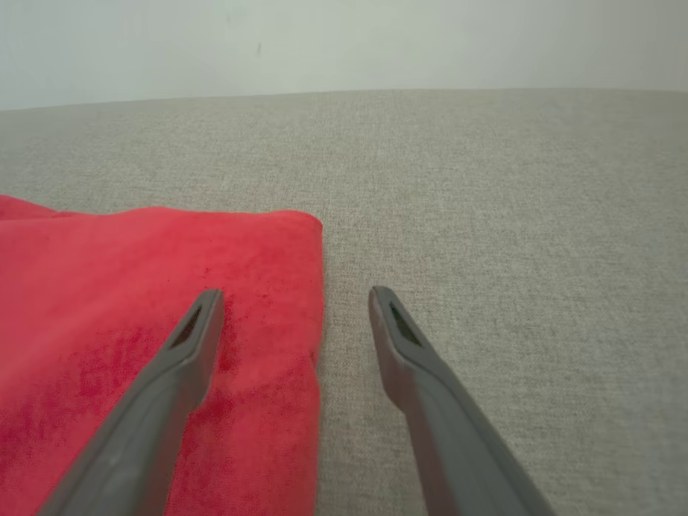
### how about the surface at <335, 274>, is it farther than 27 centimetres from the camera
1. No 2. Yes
1.

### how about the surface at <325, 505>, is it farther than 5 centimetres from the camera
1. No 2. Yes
2.

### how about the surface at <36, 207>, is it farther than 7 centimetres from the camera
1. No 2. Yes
2.

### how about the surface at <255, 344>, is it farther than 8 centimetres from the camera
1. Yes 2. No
1.

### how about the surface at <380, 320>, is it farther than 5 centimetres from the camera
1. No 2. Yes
2.

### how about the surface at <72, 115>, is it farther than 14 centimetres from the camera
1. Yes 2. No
1.

